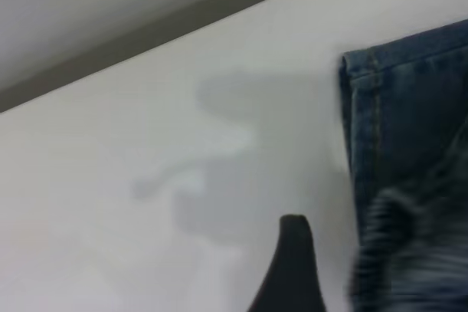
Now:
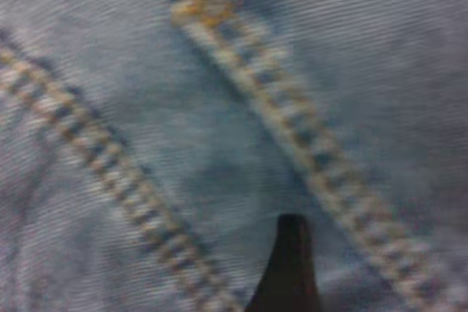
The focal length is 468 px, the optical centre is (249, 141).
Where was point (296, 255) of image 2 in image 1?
on the gripper
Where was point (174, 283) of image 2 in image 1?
out of view
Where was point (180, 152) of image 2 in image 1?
out of view
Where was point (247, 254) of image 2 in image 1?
out of view
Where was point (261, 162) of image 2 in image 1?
out of view
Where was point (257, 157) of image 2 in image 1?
out of view
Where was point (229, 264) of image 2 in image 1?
out of view
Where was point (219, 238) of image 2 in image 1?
out of view
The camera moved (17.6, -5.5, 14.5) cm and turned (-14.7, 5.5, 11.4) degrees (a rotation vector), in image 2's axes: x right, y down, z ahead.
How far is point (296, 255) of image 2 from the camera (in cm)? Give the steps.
Match in image 1: it moves with the camera, so can't triangulate
Estimated depth: about 10.2 cm
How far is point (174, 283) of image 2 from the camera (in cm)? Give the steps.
Match in image 1: out of view, so can't triangulate
Estimated depth: about 13.2 cm
